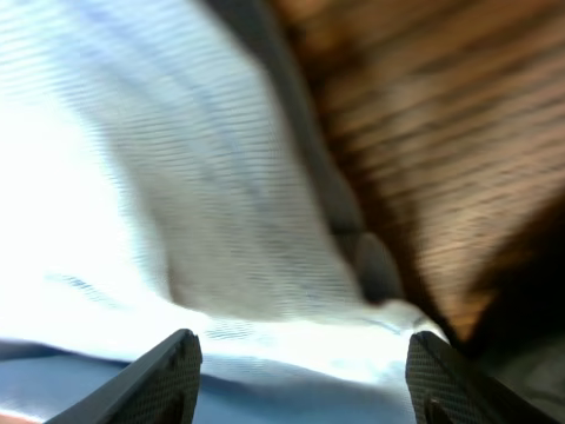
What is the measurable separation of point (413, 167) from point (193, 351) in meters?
0.066

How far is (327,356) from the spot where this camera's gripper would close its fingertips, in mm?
39

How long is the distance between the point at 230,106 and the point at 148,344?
0.114m

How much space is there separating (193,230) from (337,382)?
89 millimetres

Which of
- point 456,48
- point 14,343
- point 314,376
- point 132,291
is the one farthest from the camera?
point 14,343

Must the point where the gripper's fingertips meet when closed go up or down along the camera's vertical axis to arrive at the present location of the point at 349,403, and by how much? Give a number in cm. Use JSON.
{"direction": "down", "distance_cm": 4.0}

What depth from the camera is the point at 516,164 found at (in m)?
0.068

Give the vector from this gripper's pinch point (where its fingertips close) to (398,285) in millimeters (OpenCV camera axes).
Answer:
(27, -14, 8)

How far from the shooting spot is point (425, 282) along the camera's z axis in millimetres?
102

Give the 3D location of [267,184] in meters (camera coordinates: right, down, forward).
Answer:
(-0.003, -0.006, 0.079)

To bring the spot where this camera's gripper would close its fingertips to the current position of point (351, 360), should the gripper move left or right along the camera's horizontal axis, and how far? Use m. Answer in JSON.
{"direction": "right", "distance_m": 0.019}

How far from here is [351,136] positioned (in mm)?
69

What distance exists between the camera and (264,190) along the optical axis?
0.080m

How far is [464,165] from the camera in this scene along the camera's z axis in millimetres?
70

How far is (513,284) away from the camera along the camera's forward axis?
96 mm

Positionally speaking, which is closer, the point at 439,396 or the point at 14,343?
the point at 439,396

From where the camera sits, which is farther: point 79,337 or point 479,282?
point 79,337

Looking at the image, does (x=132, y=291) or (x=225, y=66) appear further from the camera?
(x=132, y=291)

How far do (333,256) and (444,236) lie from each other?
26mm

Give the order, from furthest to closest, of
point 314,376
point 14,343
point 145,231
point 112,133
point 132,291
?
1. point 14,343
2. point 314,376
3. point 132,291
4. point 145,231
5. point 112,133

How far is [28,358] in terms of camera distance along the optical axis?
18.1 cm

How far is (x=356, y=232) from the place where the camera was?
8.8 cm

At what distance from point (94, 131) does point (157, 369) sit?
4.8 centimetres

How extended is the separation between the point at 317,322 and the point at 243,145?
0.063m

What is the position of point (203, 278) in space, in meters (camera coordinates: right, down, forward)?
(-0.022, 0.019, 0.109)

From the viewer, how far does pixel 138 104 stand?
0.072 metres

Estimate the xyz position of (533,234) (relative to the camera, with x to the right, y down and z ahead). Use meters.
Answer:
(0.056, 0.005, 0.081)
